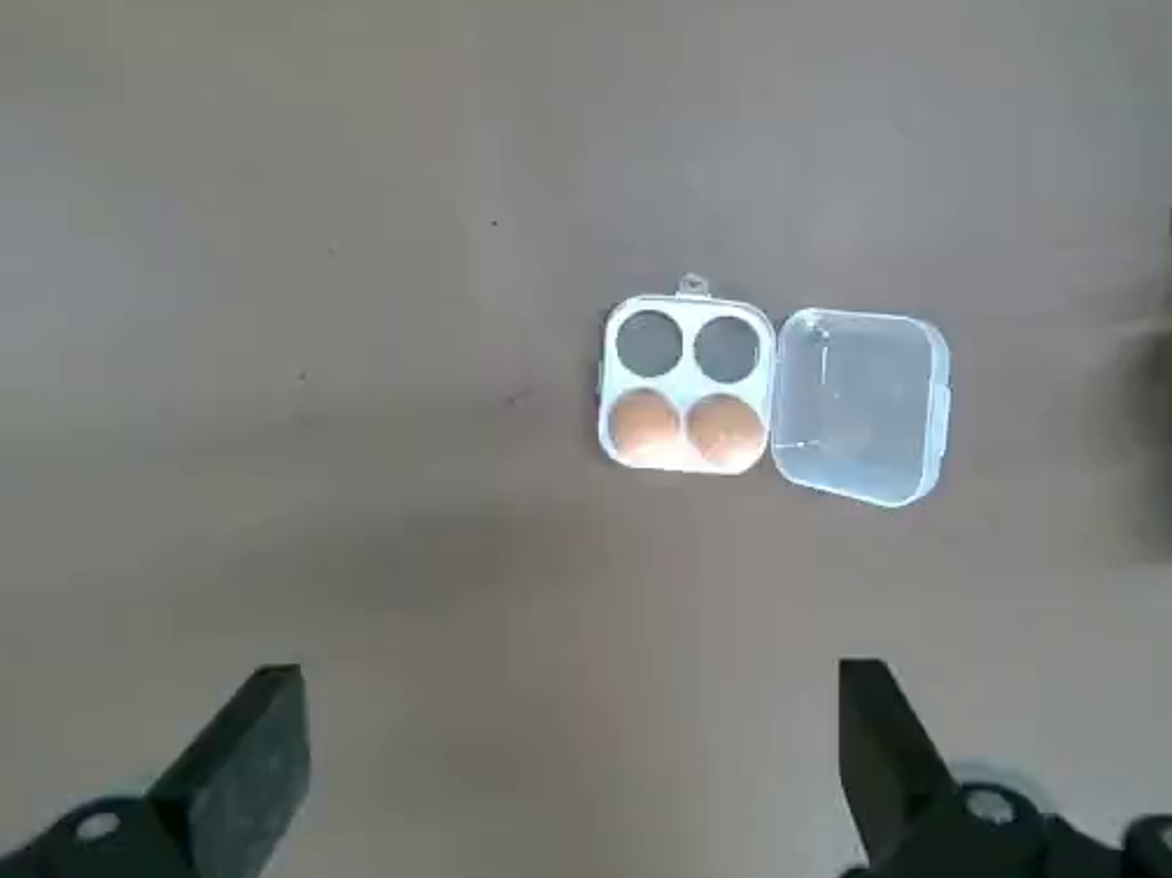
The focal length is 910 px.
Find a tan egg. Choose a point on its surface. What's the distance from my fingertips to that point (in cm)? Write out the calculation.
Where the fingertips would meet: at (580, 666), depth ≈ 15.6 cm
Tan egg: at (728, 429), depth ≈ 52.6 cm
Ahead = object depth - fingertip depth = 52.6 - 15.6 = 37.0 cm
Right of the fingertips ≈ 6.6 cm
Down from the fingertips ≈ -0.9 cm
Total distance = √(ahead² + right² + down²) = √(37.0² + 6.6² + (-0.9)²) = 37.6 cm
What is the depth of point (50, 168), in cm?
56.8
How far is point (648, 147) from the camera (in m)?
0.567
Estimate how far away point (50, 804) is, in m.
0.590
